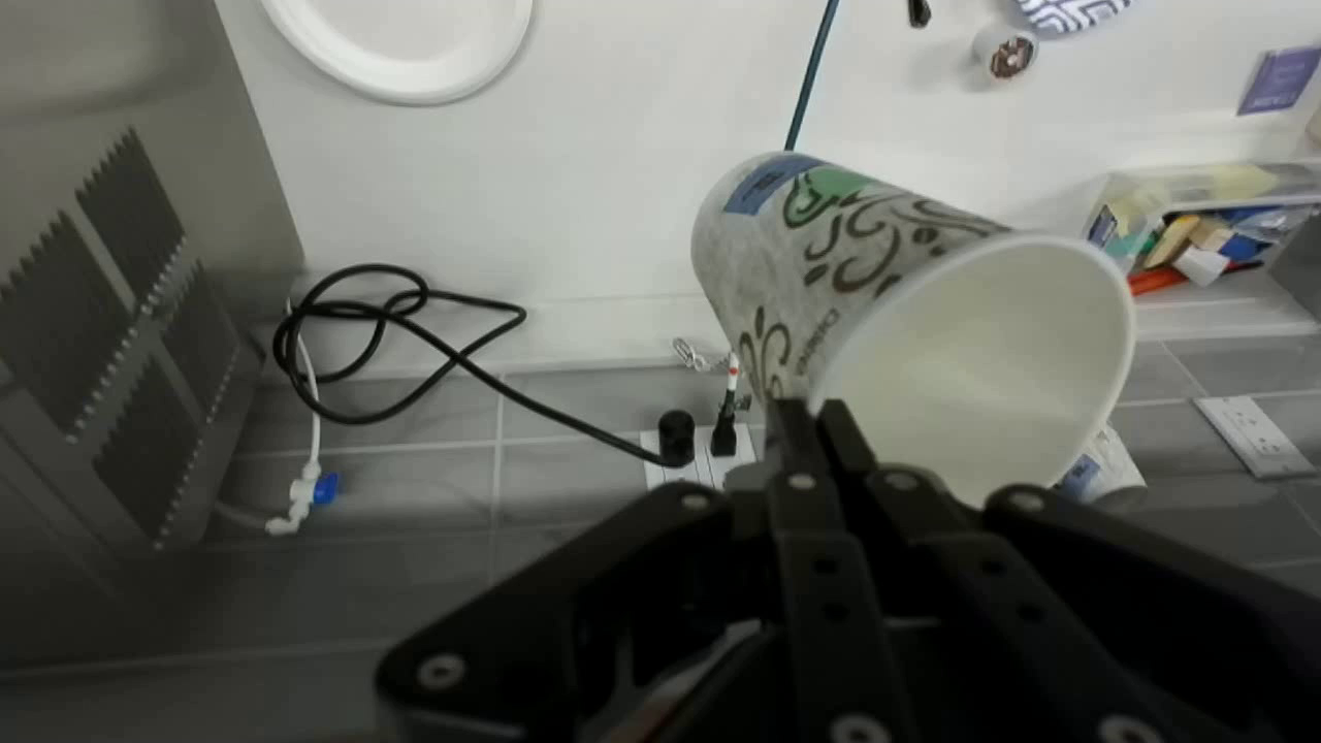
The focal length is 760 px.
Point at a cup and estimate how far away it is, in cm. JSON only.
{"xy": [860, 300], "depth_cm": 16.0}
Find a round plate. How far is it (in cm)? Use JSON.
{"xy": [415, 53], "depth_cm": 68.5}
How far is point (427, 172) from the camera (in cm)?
77.1
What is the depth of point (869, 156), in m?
0.816
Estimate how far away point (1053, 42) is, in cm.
74.7
